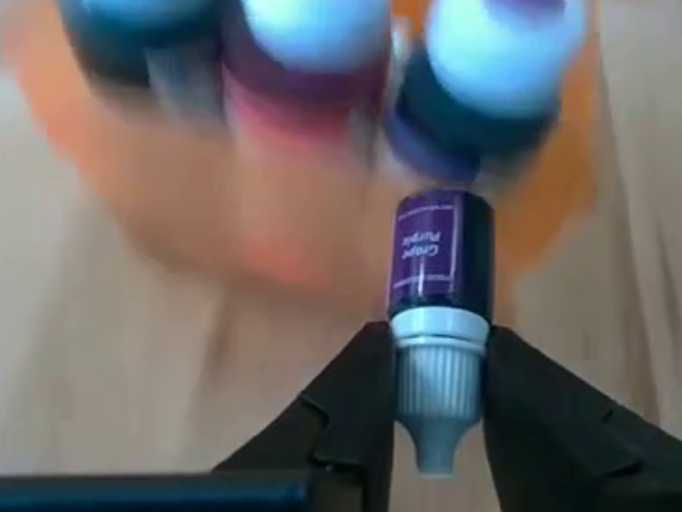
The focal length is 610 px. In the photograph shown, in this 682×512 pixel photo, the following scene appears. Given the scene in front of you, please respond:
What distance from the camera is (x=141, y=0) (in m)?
0.115

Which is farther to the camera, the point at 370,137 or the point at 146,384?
the point at 146,384

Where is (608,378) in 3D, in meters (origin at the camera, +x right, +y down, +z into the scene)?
(0.080, 0.037, 0.175)

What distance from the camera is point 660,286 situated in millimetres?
195

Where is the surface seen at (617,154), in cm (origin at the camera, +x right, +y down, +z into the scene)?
(10.8, -4.0, 22.7)

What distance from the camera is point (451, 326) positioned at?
0.307ft

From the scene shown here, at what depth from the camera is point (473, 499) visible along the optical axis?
0.152 meters

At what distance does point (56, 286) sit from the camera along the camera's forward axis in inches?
6.75

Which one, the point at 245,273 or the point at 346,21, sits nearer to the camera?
the point at 346,21

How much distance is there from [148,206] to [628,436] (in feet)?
0.436

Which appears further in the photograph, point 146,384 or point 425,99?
point 146,384

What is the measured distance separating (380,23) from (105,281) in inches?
4.18

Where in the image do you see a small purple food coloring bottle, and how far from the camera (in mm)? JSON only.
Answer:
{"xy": [441, 253], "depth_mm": 99}

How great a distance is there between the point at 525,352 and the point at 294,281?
0.093m

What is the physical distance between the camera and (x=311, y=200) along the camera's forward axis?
14.7cm

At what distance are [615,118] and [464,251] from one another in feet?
0.575

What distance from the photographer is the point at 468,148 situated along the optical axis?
0.117 metres

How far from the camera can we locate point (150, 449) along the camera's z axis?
15.1cm
